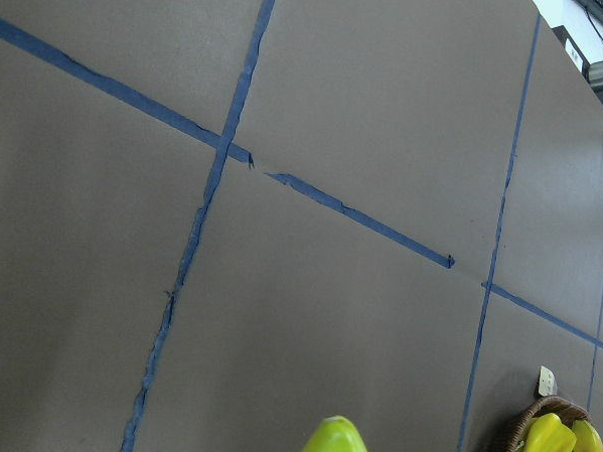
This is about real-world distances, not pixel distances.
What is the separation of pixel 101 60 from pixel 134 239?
0.109 metres

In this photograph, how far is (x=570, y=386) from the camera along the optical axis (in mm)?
739

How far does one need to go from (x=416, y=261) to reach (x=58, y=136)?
34.4 cm

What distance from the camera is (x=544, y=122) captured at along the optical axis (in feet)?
2.192

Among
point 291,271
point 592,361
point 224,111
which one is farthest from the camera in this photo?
point 592,361

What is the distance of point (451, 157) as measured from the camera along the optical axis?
518mm

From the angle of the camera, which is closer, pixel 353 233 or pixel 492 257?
pixel 353 233

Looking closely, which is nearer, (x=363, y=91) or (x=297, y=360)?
(x=297, y=360)

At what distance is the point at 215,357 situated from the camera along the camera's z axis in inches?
13.06

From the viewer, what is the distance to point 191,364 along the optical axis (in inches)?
12.58

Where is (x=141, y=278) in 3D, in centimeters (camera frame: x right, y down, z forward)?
(-10.1, 3.3, 29.7)

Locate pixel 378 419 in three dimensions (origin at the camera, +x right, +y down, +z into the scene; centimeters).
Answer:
(7.3, 18.4, 44.4)

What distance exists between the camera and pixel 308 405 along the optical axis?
0.388 m

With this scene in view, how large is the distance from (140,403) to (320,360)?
0.507ft

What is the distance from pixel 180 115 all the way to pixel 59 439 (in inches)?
8.26

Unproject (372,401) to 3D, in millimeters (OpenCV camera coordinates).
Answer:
(67, 164, 438)

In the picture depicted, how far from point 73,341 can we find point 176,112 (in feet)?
0.512

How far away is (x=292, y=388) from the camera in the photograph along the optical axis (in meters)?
0.377

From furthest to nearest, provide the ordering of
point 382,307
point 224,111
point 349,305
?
point 382,307
point 349,305
point 224,111

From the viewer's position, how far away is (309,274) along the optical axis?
1.271ft

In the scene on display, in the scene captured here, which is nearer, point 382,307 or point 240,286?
point 240,286

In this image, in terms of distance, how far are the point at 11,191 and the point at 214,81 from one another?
0.487 feet

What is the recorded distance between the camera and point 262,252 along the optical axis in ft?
1.170
